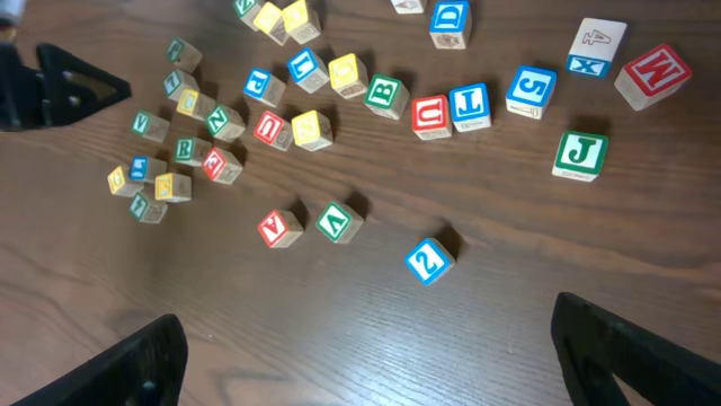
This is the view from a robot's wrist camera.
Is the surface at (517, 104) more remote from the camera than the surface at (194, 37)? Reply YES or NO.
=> NO
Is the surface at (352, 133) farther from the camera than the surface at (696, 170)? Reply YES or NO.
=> YES
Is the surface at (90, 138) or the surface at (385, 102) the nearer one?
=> the surface at (385, 102)
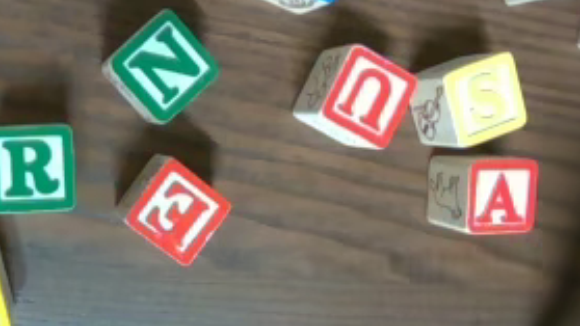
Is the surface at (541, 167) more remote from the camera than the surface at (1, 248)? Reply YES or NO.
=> YES
